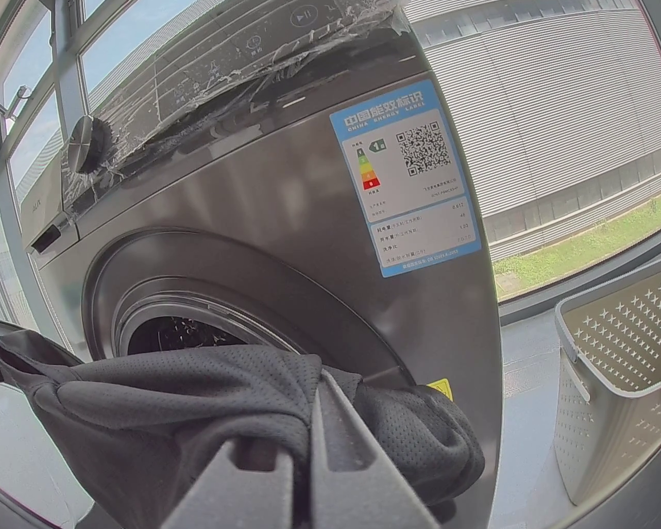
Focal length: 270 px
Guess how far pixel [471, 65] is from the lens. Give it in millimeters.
around 713 millimeters

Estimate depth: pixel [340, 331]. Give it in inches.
around 8.1 inches

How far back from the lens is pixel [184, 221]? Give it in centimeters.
around 19.4 centimeters

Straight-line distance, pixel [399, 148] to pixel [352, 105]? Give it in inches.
around 1.5 inches

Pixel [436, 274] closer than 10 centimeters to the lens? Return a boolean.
false

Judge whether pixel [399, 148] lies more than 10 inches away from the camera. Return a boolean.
false

